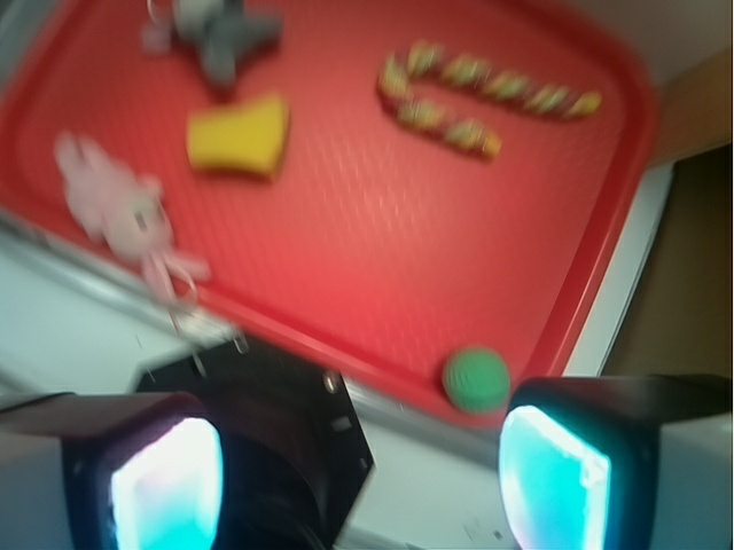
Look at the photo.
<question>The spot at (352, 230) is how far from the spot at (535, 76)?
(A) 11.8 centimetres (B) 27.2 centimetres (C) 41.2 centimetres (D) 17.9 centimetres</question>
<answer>(D) 17.9 centimetres</answer>
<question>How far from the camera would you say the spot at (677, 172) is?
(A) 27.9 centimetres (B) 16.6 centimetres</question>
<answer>(A) 27.9 centimetres</answer>
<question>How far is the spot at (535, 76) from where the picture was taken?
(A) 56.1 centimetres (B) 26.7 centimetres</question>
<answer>(B) 26.7 centimetres</answer>
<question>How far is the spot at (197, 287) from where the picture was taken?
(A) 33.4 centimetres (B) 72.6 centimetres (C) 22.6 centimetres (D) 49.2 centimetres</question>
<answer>(C) 22.6 centimetres</answer>
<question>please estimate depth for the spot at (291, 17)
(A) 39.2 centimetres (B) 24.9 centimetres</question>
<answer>(B) 24.9 centimetres</answer>
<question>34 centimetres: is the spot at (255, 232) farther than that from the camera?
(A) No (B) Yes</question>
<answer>(A) No</answer>
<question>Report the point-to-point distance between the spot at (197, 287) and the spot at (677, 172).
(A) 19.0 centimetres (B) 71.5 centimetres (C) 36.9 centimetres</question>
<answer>(C) 36.9 centimetres</answer>
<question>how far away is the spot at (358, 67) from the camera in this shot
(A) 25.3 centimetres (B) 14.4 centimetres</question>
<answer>(A) 25.3 centimetres</answer>
